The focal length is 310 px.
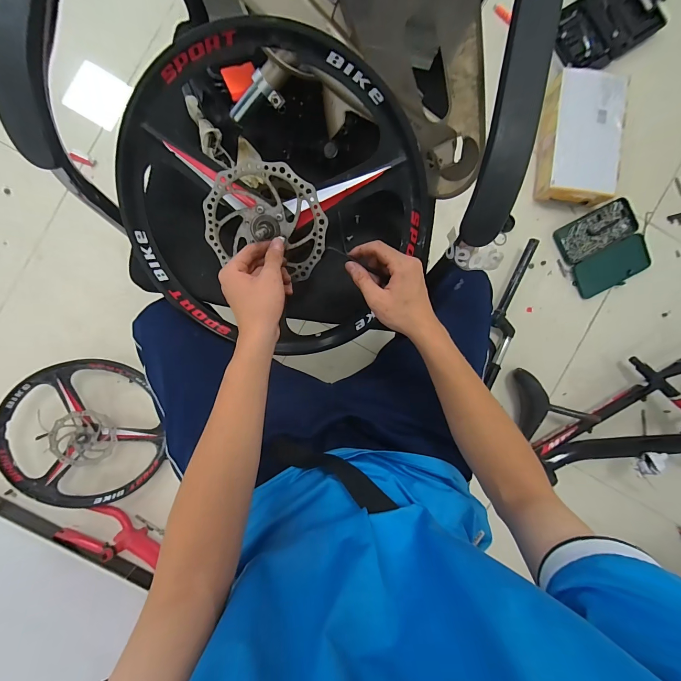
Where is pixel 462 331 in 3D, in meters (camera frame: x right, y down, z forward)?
(0.209, -0.016, 0.531)

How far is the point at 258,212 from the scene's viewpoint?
383 millimetres

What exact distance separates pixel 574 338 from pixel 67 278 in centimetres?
159.6

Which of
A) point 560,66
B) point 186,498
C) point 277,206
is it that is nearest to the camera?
point 186,498

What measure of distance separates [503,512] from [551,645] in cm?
18.2

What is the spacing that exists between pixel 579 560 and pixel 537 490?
0.313 feet

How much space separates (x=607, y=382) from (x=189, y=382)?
4.178ft

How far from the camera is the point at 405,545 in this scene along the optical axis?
319mm

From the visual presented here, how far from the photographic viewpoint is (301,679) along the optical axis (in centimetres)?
20.7

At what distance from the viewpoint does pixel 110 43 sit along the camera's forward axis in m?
0.78

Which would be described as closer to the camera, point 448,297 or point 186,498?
point 186,498

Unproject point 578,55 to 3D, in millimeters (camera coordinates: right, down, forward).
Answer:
(731, -878, 955)

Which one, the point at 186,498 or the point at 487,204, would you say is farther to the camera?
the point at 487,204

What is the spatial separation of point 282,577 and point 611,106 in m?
1.35

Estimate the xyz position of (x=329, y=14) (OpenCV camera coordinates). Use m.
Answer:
(-0.013, -0.375, 0.357)

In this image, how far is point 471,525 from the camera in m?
0.42

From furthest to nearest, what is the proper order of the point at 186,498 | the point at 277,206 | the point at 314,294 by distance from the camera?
the point at 314,294 > the point at 277,206 > the point at 186,498

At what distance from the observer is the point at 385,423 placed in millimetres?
463

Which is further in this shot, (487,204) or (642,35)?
(642,35)

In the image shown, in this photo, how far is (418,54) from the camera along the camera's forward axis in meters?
0.36

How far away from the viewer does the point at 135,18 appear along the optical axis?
0.77 metres

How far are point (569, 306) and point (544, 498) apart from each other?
0.89 metres

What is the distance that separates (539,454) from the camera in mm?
957
